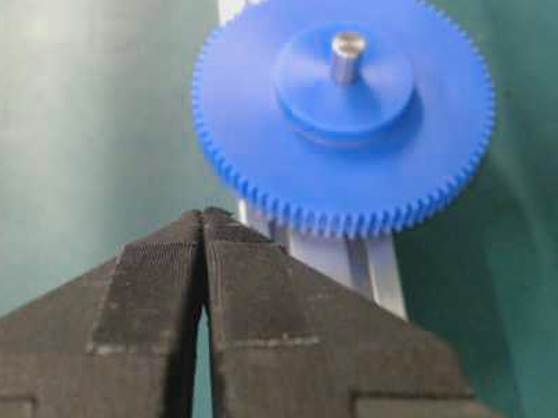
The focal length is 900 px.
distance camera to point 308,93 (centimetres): 34.1
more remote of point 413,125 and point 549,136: point 549,136
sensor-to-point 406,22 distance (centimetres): 37.1
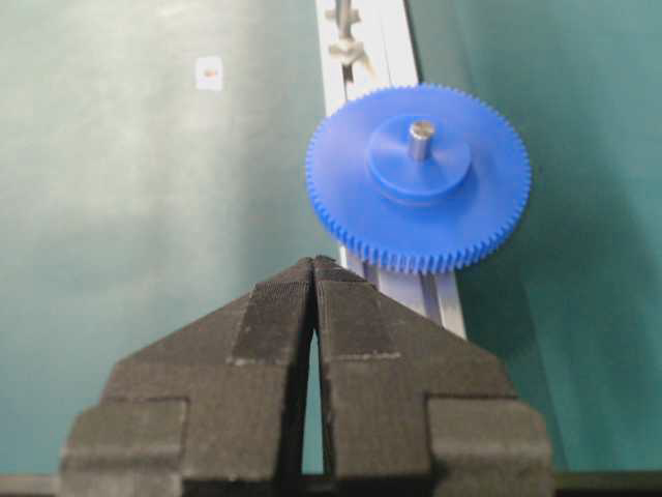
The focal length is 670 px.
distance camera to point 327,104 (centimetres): 42.4
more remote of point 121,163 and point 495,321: point 121,163
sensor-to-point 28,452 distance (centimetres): 34.1
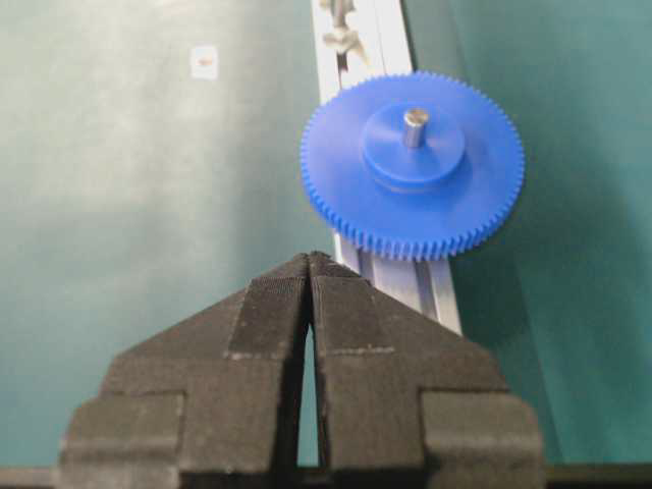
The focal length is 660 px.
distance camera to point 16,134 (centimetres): 43.8
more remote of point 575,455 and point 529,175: point 529,175
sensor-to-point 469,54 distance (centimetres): 45.8
